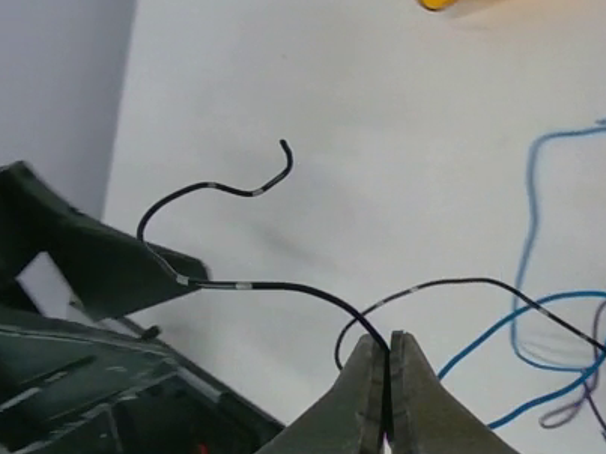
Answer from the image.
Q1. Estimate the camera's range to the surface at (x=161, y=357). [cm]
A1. The surface at (x=161, y=357) sits 30 cm from the camera.

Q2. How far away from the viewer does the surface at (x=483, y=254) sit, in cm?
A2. The surface at (x=483, y=254) sits 36 cm from the camera.

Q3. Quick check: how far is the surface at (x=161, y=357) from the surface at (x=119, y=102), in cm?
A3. The actual distance between the surface at (x=161, y=357) and the surface at (x=119, y=102) is close to 59 cm.

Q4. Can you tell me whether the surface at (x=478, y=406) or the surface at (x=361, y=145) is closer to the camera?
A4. Of the two, the surface at (x=478, y=406) and the surface at (x=361, y=145), the one nearest the camera is the surface at (x=478, y=406).

